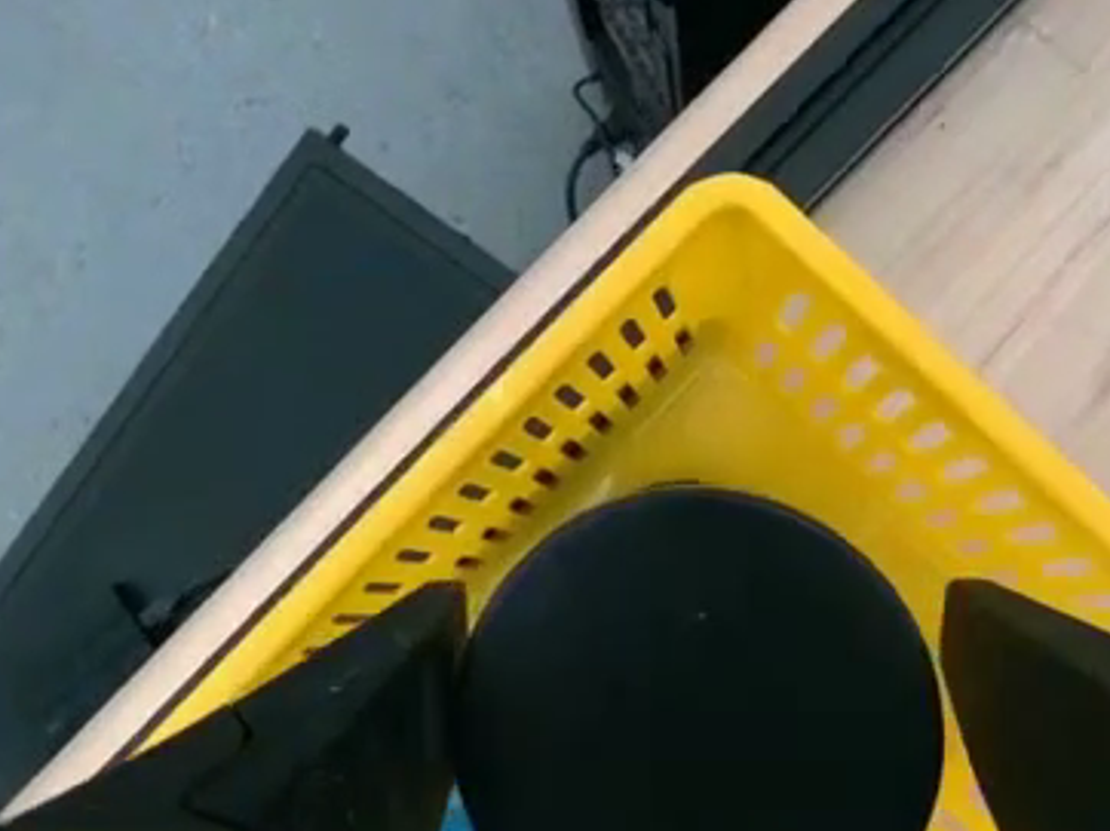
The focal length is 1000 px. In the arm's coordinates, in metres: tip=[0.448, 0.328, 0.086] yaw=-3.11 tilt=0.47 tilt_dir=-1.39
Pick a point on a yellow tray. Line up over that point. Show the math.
Yellow tray: pixel (909, 403)
Spot straight below the gripper: (700, 612)
Error right in the picture: about 0.030 m
Error up in the picture: about 0.028 m
Picture right, in the arm's axes = (cos(yaw), sin(yaw)) = (cos(-3.11), sin(-3.11)) = (-1.000, -0.032)
Picture up, in the arm's axes = (-sin(yaw), cos(yaw)) = (0.032, -1.000)
Move = error right * picture right + error up * picture up = 0.030 * (-1.000, -0.032) + 0.028 * (0.032, -1.000) = (-0.029, -0.029) m
Goal = tip + move = (0.448, 0.328) + (-0.029, -0.029) = (0.419, 0.299) m
Distance to move = sqrt((-0.029)^2 + (-0.029)^2) = 0.041 m
Already lined up (within 0.02 m)? 0.041 >= 0.02, so no
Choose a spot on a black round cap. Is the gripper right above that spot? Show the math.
Black round cap: pixel (691, 722)
Spot straight below the gripper: (700, 612)
Error right in the picture: about -0.001 m
Error up in the picture: about -0.008 m
Picture right, in the arm's axes = (cos(yaw), sin(yaw)) = (cos(-3.11), sin(-3.11)) = (-1.000, -0.032)
Picture up, in the arm's axes = (-sin(yaw), cos(yaw)) = (0.032, -1.000)
Move = error right * picture right + error up * picture up = -0.001 * (-1.000, -0.032) + (-0.008) * (0.032, -1.000) = (0.001, 0.008) m
Goal = tip + move = (0.448, 0.328) + (0.001, 0.008) = (0.449, 0.336) m
Distance to move = sqrt(0.001^2 + 0.008^2) = 0.008 m
Lined up (within 0.02 m)? 0.008 < 0.02, so yes
